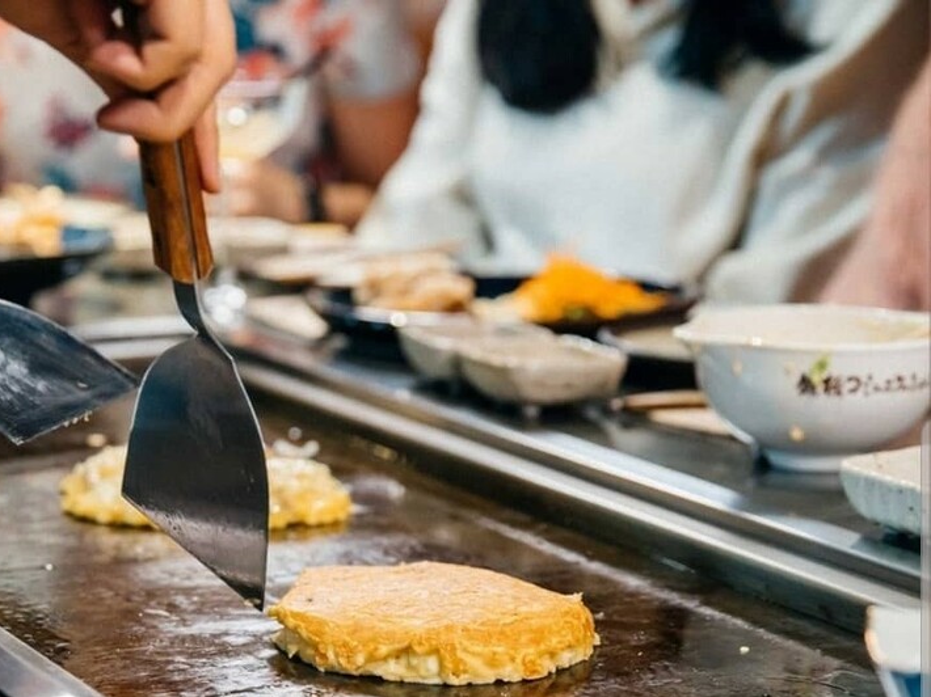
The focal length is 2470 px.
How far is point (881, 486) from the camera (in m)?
1.062
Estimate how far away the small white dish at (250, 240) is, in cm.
209.1
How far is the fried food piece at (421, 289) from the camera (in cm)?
156.6
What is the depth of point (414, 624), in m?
0.985
